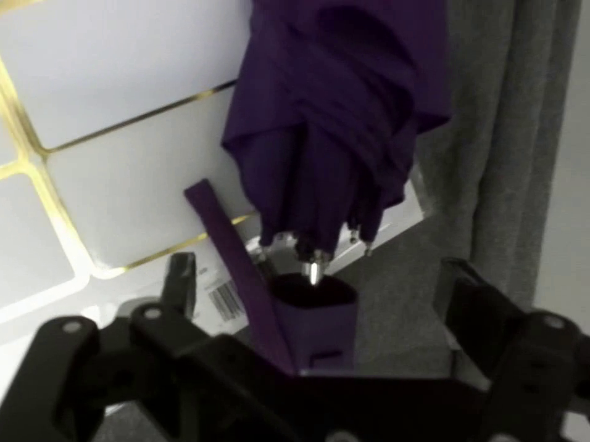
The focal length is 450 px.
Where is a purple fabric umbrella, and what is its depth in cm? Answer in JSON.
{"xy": [343, 91], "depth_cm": 12.8}
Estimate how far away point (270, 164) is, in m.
0.14
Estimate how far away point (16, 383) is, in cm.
8.8
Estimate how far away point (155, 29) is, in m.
0.17
